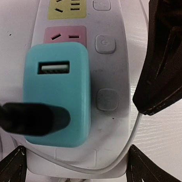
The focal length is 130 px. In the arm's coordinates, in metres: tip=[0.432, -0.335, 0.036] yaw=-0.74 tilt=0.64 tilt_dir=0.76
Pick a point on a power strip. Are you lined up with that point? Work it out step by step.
Power strip: at (117, 72)
Spot straight below the gripper: (75, 154)
Offset right in the picture ≈ 0.029 m
Offset up in the picture ≈ 0.062 m
Picture right, in the arm's axes = (cos(yaw), sin(yaw)) = (cos(-0.74), sin(-0.74)) = (0.738, -0.674)
Picture up, in the arm's axes = (-sin(yaw), cos(yaw)) = (0.674, 0.738)
Move = offset right · picture right + offset up · picture up = 0.029 · (0.738, -0.674) + 0.062 · (0.674, 0.738) = (0.063, 0.026) m
Target = tip + move = (0.432, -0.335) + (0.063, 0.026) = (0.495, -0.309) m
Length of the move = √(0.063² + 0.026²) = 0.068 m
Lined up (within 0.02 m)? 0.068 ≥ 0.02, so no
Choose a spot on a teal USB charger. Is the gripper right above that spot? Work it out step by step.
Teal USB charger: at (58, 88)
Spot straight below the gripper: (75, 154)
Offset right in the picture ≈ -0.009 m
Offset up in the picture ≈ 0.041 m
Picture right, in the arm's axes = (cos(yaw), sin(yaw)) = (cos(-0.74), sin(-0.74)) = (0.738, -0.674)
Picture up, in the arm's axes = (-sin(yaw), cos(yaw)) = (0.674, 0.738)
Move = offset right · picture right + offset up · picture up = -0.009 · (0.738, -0.674) + 0.041 · (0.674, 0.738) = (0.021, 0.036) m
Target = tip + move = (0.432, -0.335) + (0.021, 0.036) = (0.453, -0.299) m
Length of the move = √(0.021² + 0.036²) = 0.042 m
Lined up (within 0.02 m)? 0.042 ≥ 0.02, so no
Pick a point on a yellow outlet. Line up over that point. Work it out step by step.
Yellow outlet: at (66, 5)
Spot straight below the gripper: (75, 154)
Offset right in the picture ≈ -0.010 m
Offset up in the picture ≈ 0.124 m
Picture right, in the arm's axes = (cos(yaw), sin(yaw)) = (cos(-0.74), sin(-0.74)) = (0.738, -0.674)
Picture up, in the arm's axes = (-sin(yaw), cos(yaw)) = (0.674, 0.738)
Move = offset right · picture right + offset up · picture up = -0.010 · (0.738, -0.674) + 0.124 · (0.674, 0.738) = (0.076, 0.098) m
Target = tip + move = (0.432, -0.335) + (0.076, 0.098) = (0.508, -0.237) m
Length of the move = √(0.076² + 0.098²) = 0.124 m
Lined up before moving (within 0.02 m)? 0.124 ≥ 0.02, so no
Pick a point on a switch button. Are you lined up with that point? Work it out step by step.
Switch button: at (105, 45)
Spot straight below the gripper: (75, 154)
Offset right in the picture ≈ 0.021 m
Offset up in the picture ≈ 0.083 m
Picture right, in the arm's axes = (cos(yaw), sin(yaw)) = (cos(-0.74), sin(-0.74)) = (0.738, -0.674)
Picture up, in the arm's axes = (-sin(yaw), cos(yaw)) = (0.674, 0.738)
Move = offset right · picture right + offset up · picture up = 0.021 · (0.738, -0.674) + 0.083 · (0.674, 0.738) = (0.071, 0.047) m
Target = tip + move = (0.432, -0.335) + (0.071, 0.047) = (0.503, -0.288) m
Length of the move = √(0.071² + 0.047²) = 0.085 m
Lined up (within 0.02 m)? 0.085 ≥ 0.02, so no
